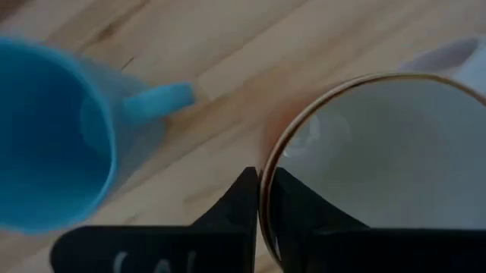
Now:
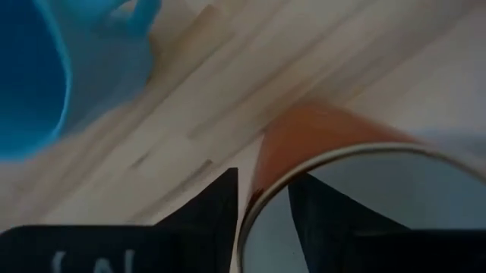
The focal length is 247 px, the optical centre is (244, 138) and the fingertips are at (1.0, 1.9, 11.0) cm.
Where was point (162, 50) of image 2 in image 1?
[172, 123]
